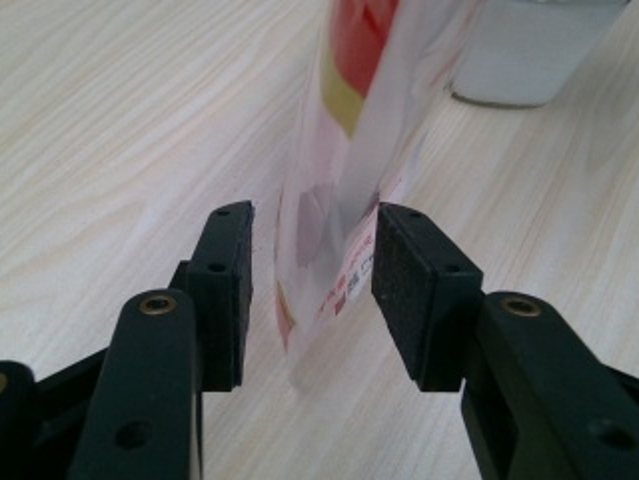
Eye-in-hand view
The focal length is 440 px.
What depth would a depth sensor at the camera report for the white container at pixel (526, 51)? (in centimeters) Round it. Roughly 23 cm.
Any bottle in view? No.
Where along the depth axis is the surface at (138, 341), counting from the camera? (in centimeters) Round it. Close to 6 cm.
